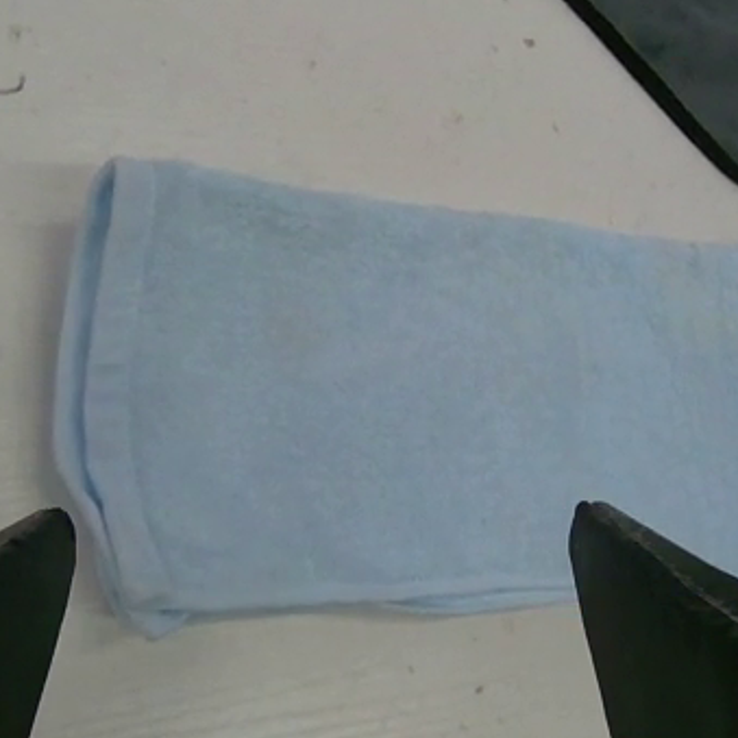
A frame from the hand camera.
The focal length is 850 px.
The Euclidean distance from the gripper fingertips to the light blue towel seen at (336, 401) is 18.9cm.
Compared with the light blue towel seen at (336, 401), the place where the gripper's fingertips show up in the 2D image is lower.
